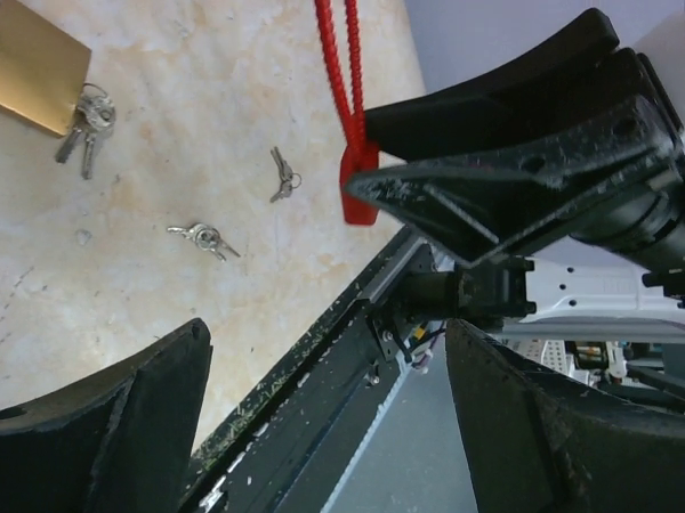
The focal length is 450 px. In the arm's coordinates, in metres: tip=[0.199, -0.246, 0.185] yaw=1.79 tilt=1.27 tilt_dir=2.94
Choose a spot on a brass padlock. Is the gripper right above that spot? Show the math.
Brass padlock: at (29, 73)
Where the gripper would land: (89, 343)
Offset right in the picture ~ -0.055 m
Offset up in the picture ~ 0.132 m
Picture right, in the arm's axes = (cos(yaw), sin(yaw)) = (cos(1.79), sin(1.79)) = (-0.217, 0.976)
Picture up, in the arm's axes = (-sin(yaw), cos(yaw)) = (-0.976, -0.217)
Move = offset right * picture right + offset up * picture up = -0.055 * (-0.217, 0.976) + 0.132 * (-0.976, -0.217) = (-0.117, -0.082) m
New position = tip + move = (0.199, -0.246) + (-0.117, -0.082) = (0.082, -0.328) m
Distance to move = sqrt((-0.117)**2 + (-0.082)**2) = 0.143 m
Lined up (within 0.02 m)? 0.143 >= 0.02, so no
